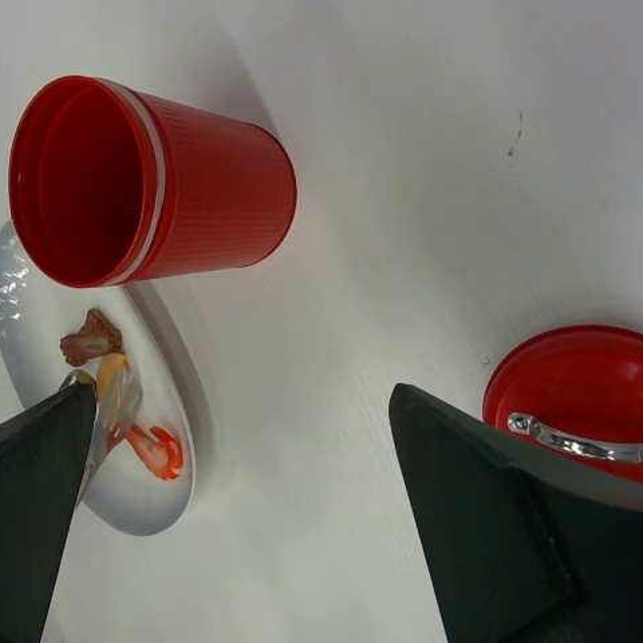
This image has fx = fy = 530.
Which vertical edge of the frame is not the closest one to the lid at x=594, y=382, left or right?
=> left
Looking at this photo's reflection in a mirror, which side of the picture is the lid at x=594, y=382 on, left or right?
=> left
